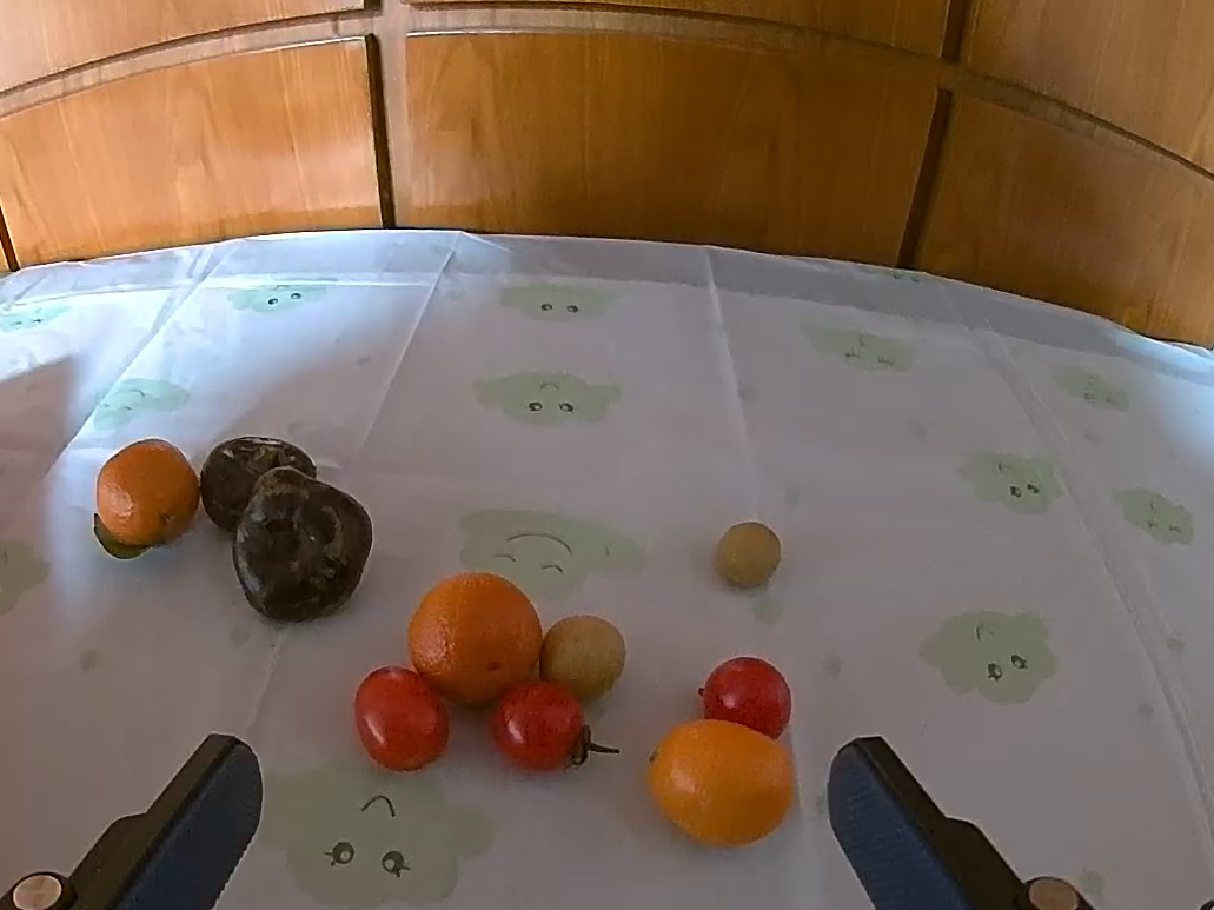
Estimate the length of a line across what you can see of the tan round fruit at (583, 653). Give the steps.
Real size ≈ 2.6 cm
Opposite edges: (547, 631), (619, 676)
Size in the image = √((619 − 547)² + (676 − 631)²) = 85 px
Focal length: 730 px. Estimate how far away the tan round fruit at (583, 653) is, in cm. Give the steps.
Distance from the camera = focal length × real size ÷ size in the image = 730 × 2.6 ÷ 85 = 22.3 cm
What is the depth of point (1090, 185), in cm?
39.4
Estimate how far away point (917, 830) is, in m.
0.077
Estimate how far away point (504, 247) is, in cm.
44.7
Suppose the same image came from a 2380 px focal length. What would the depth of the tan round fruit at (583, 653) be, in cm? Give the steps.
Distance from the camera = focal length × real size ÷ size in the image = 2380 × 2.6 ÷ 85 = 72.8 cm
